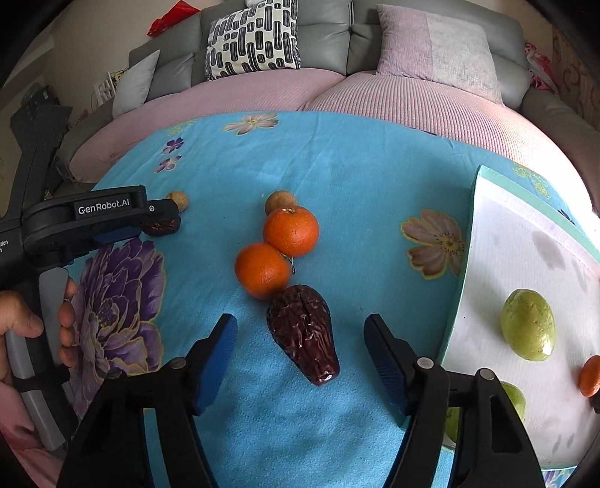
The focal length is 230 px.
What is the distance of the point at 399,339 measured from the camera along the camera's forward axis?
88mm

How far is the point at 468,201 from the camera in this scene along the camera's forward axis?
6.91 inches

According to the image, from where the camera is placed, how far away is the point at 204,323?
5.48 inches

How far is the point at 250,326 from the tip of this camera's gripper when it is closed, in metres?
0.033

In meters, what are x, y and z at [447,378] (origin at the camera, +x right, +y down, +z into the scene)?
(0.053, 0.043, 0.061)

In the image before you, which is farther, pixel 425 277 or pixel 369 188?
pixel 369 188

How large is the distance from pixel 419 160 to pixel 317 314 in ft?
0.690

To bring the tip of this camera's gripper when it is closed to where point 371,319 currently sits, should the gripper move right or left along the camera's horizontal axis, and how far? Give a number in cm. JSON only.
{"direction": "right", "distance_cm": 3.4}

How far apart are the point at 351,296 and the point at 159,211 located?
161 millimetres

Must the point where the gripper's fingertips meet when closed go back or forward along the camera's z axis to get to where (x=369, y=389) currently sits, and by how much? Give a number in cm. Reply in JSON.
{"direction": "back", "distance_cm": 2.2}

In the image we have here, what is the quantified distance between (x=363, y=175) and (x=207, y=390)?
0.690ft

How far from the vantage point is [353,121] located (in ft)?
0.893

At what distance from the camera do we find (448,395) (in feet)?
0.175

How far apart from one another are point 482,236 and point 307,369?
0.173 meters

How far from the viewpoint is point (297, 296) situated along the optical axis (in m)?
0.117

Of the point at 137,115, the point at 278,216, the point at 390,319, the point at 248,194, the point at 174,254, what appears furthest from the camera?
the point at 137,115

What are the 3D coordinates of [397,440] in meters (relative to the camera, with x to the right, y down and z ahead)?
(0.054, 0.099, 0.087)

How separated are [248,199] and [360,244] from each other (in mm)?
111

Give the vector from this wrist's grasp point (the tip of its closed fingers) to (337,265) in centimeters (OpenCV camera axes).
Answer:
(2.5, -3.2, 2.6)

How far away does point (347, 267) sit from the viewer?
153mm

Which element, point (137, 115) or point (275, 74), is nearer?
point (275, 74)

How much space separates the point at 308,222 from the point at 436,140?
0.238 m

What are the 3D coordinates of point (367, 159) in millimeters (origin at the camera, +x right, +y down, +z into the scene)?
(73, -104, 220)

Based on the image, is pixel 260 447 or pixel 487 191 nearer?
pixel 260 447

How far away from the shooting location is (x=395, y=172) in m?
0.205

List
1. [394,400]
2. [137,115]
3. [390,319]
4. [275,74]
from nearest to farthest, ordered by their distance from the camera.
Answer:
[394,400], [390,319], [275,74], [137,115]

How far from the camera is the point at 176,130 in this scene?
343 millimetres
